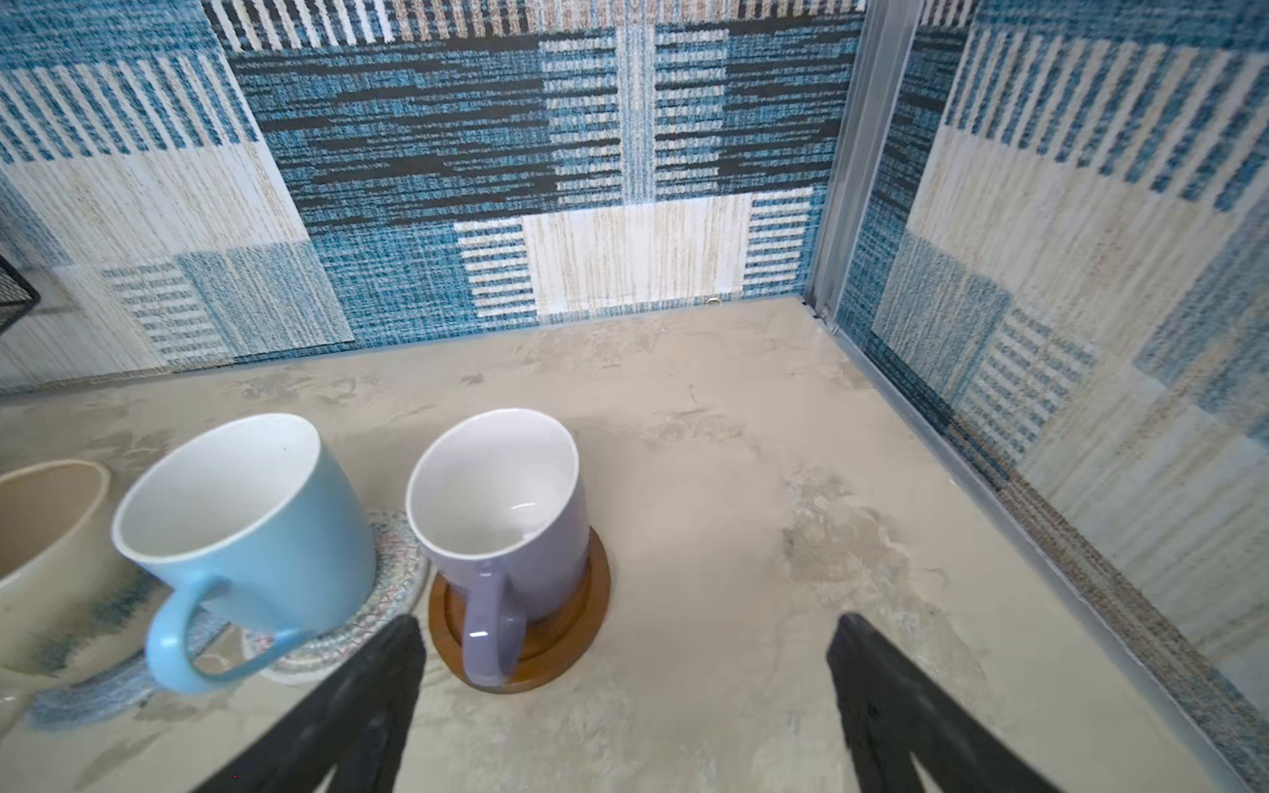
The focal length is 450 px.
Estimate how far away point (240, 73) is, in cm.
36.9
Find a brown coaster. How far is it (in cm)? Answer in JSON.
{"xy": [562, 634], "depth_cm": 25.5}
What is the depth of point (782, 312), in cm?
50.9
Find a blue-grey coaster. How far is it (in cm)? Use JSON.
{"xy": [112, 684], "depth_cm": 24.9}
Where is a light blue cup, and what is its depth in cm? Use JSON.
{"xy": [235, 497], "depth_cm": 24.9}
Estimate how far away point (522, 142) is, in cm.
43.2
